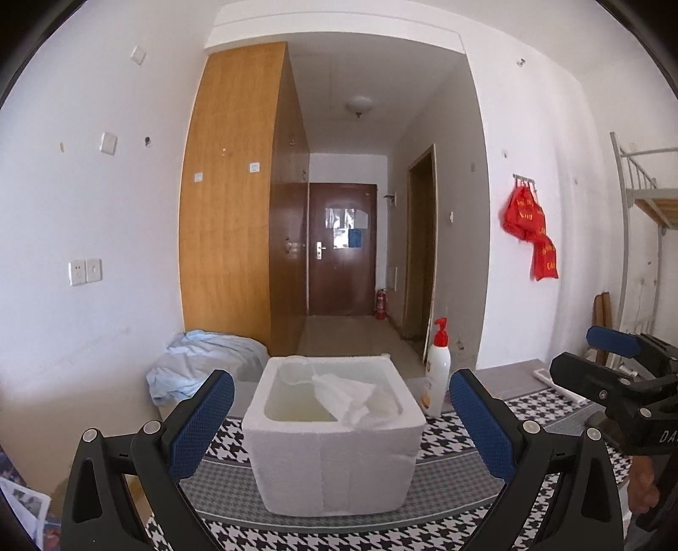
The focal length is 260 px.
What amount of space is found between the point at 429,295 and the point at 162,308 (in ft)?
7.37

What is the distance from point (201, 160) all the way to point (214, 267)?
2.222 feet

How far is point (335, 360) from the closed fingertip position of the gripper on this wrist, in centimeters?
25.2

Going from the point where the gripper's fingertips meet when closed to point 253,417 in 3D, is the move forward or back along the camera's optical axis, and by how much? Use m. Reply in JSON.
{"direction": "forward", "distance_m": 0.097}

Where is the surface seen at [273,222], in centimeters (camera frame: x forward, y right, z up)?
(149.9, -40.6, 43.6)

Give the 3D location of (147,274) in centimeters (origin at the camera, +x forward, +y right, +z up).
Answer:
(104.9, -97.8, 10.4)

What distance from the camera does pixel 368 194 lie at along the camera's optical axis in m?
3.78

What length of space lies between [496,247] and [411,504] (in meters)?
1.48

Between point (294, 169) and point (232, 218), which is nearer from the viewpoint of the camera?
point (232, 218)

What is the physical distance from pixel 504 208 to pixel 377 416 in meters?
1.57

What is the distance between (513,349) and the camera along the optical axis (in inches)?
57.75

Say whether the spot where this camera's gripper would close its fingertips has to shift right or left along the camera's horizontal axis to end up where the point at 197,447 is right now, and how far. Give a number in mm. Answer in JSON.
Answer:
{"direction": "left", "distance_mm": 50}

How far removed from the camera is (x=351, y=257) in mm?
3935

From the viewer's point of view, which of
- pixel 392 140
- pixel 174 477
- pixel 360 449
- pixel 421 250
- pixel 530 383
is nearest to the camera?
pixel 174 477

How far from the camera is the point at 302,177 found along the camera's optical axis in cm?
291.0

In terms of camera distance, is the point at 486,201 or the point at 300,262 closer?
the point at 486,201

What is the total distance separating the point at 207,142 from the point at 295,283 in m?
1.61

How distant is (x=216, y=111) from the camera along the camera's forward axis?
1203mm

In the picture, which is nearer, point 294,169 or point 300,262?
point 294,169

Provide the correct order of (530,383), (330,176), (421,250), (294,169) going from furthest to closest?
(330,176) → (421,250) → (294,169) → (530,383)

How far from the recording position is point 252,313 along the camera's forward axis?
1.45 m

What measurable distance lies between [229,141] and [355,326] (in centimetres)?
278.0

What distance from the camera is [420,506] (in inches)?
9.93

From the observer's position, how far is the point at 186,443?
0.06m

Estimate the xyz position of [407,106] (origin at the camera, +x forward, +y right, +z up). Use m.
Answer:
(2.112, 0.681, 1.939)

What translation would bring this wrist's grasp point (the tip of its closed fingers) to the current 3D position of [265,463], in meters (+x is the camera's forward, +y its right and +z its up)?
(0.086, -0.076, -0.136)

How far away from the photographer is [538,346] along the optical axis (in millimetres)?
1483
